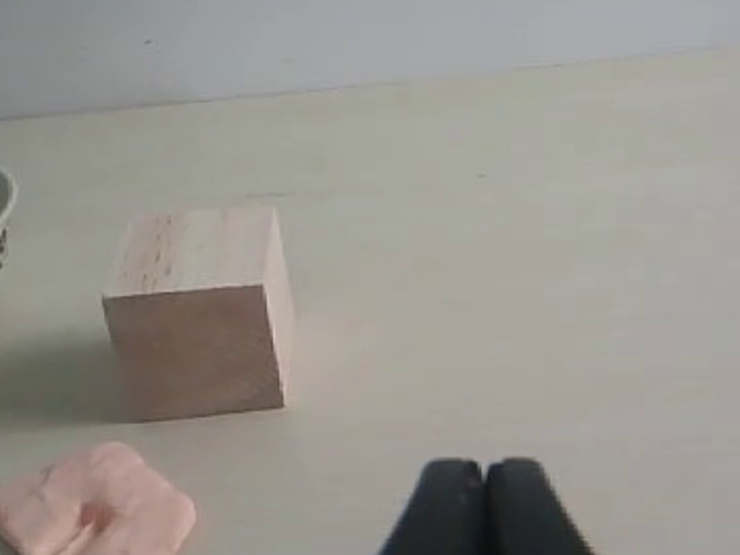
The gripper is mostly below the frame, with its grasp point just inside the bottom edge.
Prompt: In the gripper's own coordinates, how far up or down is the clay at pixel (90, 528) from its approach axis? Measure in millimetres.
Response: 141 mm down

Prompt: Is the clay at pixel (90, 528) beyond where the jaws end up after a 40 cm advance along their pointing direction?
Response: No

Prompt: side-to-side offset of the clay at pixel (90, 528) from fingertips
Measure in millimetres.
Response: 131 mm to the left

